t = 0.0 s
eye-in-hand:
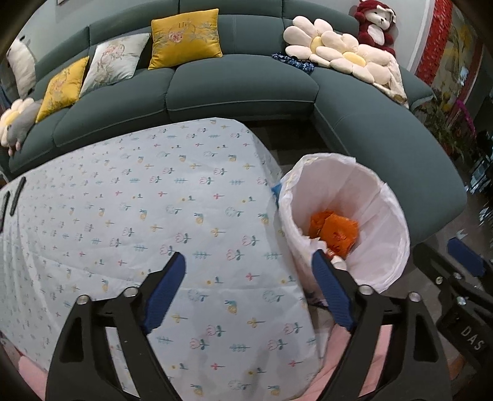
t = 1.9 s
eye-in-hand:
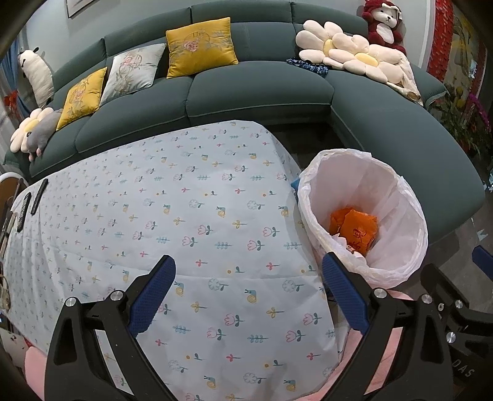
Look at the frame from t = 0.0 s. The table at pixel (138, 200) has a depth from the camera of 0.291 m.
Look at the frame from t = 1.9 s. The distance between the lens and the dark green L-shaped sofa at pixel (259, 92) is 0.729 m.
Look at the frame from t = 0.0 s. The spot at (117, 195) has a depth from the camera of 0.294 m.
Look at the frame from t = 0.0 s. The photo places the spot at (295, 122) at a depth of 1.139 m.
